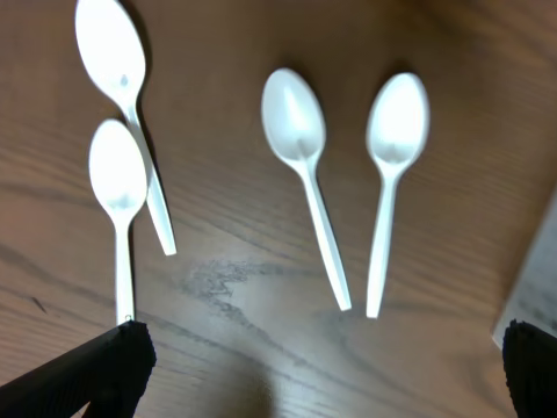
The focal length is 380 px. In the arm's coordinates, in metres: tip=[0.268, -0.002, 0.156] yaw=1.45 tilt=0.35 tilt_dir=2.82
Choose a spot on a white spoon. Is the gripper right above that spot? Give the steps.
White spoon: pixel (117, 173)
Going straight down, the gripper lands at: (304, 229)
Gap right in the image ≈ -0.122 m
Gap up in the image ≈ 0.039 m
Image right, in the arm's axes = (cos(yaw), sin(yaw)) = (cos(1.45), sin(1.45)) = (0.121, 0.993)
Image up, in the arm's axes = (-sin(yaw), cos(yaw)) = (-0.993, 0.121)
Move = gap right × image right + gap up × image up = -0.122 × (0.121, 0.993) + 0.039 × (-0.993, 0.121) = (-0.053, -0.116) m
Target = tip + move = (0.268, -0.002) + (-0.053, -0.116) = (0.215, -0.118) m
Length of the move = √((-0.053)² + (-0.116)²) = 0.128 m
Lined up (within 0.02 m)? 0.128 ≥ 0.02, so no
